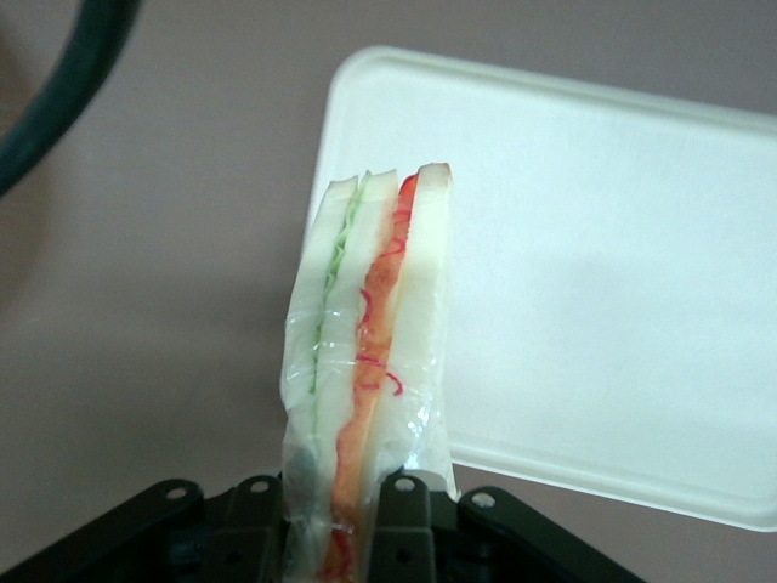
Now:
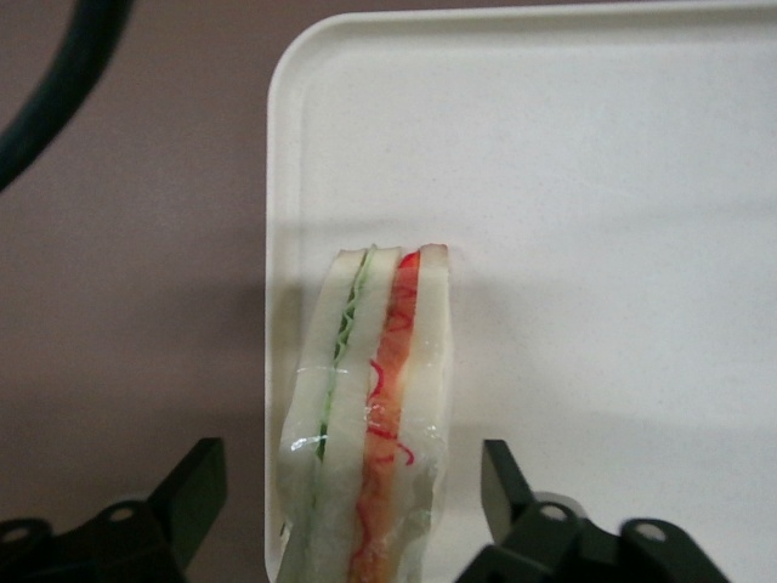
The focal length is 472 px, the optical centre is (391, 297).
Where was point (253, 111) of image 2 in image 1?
[321, 97]
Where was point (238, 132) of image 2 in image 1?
[309, 109]
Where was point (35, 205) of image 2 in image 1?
[155, 131]
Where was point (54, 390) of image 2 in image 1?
[145, 261]
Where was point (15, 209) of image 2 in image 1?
[139, 131]
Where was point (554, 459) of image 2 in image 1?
[472, 335]
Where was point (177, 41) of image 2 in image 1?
[278, 43]
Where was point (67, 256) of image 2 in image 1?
[172, 170]
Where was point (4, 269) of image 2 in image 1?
[122, 171]
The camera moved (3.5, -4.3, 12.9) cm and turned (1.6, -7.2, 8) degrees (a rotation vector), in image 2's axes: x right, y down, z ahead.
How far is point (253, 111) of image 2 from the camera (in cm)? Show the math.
Same point in image 1: (321, 97)
Lens distortion: small
With the camera's turn undone = (321, 97) rotated by (-1.6, 7.2, -8) degrees = (356, 122)
Shift in x = 356 - 253 = 103 px
Pixels from centre = 356 - 391 = -35 px
Depth = (focal length * move right - pixels from centre * move ahead) / shift = (472 * 3.5 - (-35) * 12.9) / 103 = (1652 - (-451.5)) / 103 = 2103.5 / 103 = 20.4 cm
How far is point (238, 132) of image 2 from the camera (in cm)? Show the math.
Same point in image 1: (309, 109)
Lens distortion: small
With the camera's turn undone = (309, 109) rotated by (-1.6, 7.2, -8) degrees = (346, 136)
Shift in x = 346 - 238 = 108 px
Pixels from centre = 346 - 391 = -45 px
Depth = (focal length * move right - pixels from centre * move ahead) / shift = (472 * 3.5 - (-45) * 12.9) / 108 = (1652 - (-580.5)) / 108 = 2232.5 / 108 = 20.7 cm
